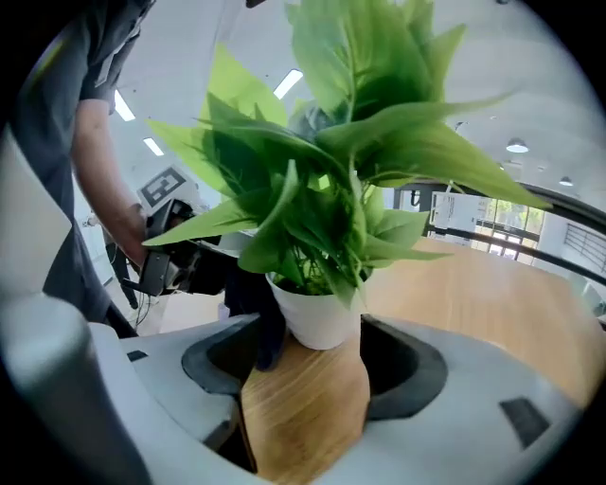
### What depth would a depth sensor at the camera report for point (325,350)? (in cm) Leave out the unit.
15.3

